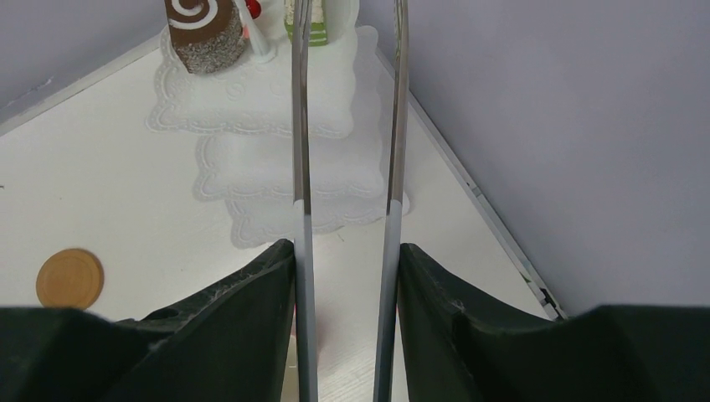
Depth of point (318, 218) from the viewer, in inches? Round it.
20 inches.

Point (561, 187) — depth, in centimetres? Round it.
41 centimetres.

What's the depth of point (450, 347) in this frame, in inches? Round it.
3 inches.

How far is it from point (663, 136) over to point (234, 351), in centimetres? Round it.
34 centimetres.

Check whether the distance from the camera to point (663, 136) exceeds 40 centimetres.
No.

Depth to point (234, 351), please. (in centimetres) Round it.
7 centimetres.

